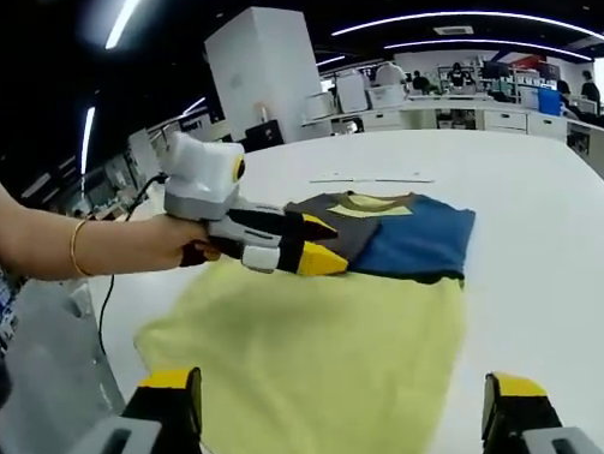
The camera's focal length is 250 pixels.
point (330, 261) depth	22.6 cm
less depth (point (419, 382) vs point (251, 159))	point (419, 382)
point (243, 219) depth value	25.0 cm
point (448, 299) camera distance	19.8 cm
